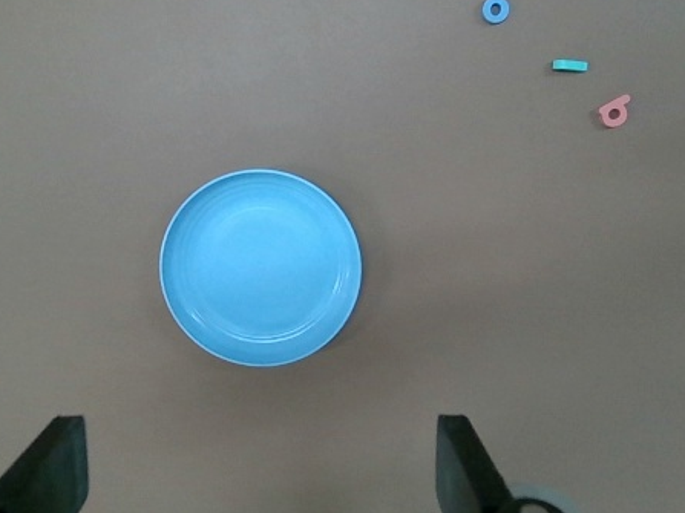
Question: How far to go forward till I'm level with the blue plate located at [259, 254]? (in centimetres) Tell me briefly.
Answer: 43.2 cm along the approach axis.

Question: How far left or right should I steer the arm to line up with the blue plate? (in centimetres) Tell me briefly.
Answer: Something like 3.1 cm left.

